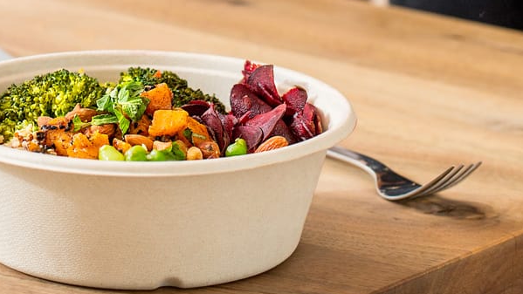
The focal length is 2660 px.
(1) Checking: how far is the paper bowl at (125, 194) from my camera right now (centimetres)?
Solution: 106.7
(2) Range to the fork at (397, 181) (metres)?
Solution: 1.216
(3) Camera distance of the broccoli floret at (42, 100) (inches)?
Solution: 44.7
